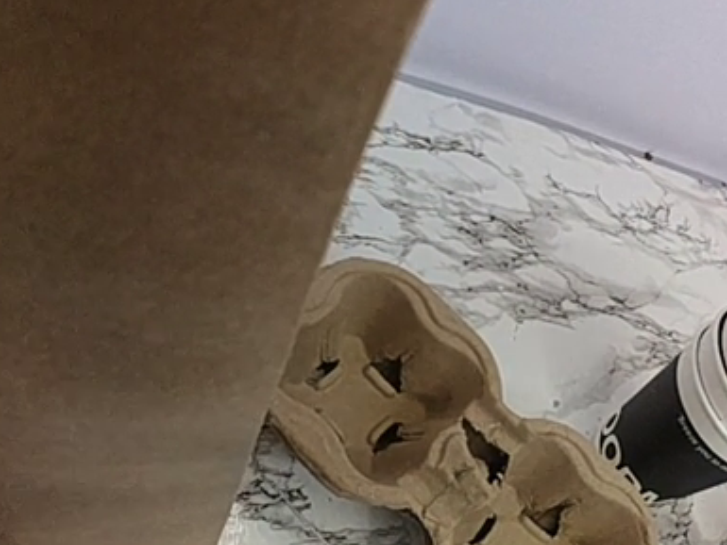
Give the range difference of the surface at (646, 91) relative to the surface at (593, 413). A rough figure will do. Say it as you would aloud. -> one hundred eighty-nine millimetres
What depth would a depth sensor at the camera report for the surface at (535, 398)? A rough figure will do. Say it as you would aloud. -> three hundred seventy-six millimetres
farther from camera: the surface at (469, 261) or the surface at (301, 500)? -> the surface at (469, 261)
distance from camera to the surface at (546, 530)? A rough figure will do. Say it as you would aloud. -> two hundred ninety-nine millimetres
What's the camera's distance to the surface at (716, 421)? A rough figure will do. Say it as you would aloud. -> two hundred sixty-five millimetres
